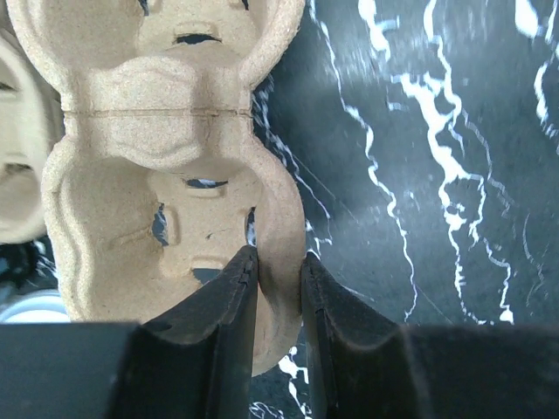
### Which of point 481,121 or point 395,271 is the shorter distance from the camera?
point 481,121

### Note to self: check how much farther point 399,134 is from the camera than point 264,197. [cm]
6.7 cm

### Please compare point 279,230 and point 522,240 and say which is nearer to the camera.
point 279,230

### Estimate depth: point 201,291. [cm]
10.0 cm

